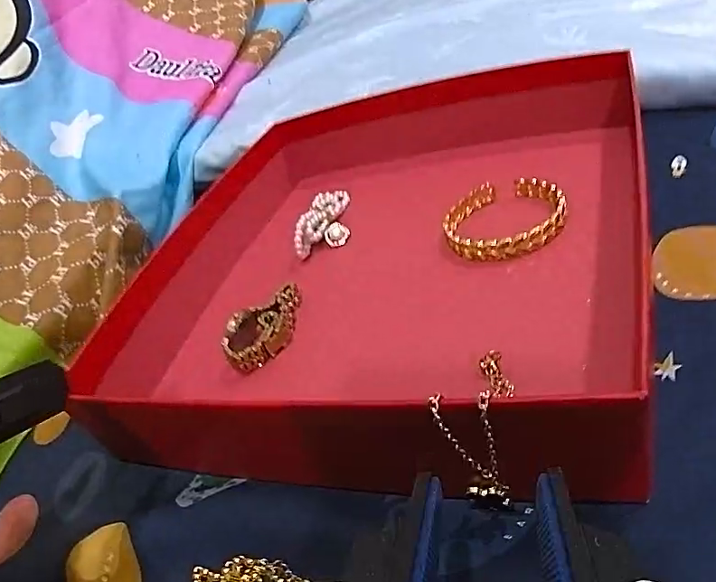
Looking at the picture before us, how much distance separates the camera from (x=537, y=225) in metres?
0.235

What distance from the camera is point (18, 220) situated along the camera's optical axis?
40.1 cm

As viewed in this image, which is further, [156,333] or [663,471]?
[156,333]

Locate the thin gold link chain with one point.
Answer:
[484, 408]

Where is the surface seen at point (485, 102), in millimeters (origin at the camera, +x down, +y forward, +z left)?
(-115, 319, -72)

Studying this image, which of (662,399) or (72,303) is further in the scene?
(72,303)

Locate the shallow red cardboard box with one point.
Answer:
(629, 250)

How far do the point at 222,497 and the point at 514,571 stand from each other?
0.116 meters

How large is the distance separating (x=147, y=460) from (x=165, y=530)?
0.038 m

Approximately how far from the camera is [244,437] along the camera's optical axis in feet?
0.583

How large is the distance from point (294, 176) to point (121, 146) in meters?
0.191

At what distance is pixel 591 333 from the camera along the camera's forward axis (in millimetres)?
188

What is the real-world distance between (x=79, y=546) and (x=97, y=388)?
0.074 meters

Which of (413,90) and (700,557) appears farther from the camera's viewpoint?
(413,90)

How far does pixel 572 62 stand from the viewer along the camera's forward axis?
0.929 ft

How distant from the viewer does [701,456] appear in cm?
13.3

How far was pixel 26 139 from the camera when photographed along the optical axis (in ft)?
1.460

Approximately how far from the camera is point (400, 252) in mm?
279

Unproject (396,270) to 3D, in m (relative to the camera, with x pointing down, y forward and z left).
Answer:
(-0.010, 0.269, -0.018)
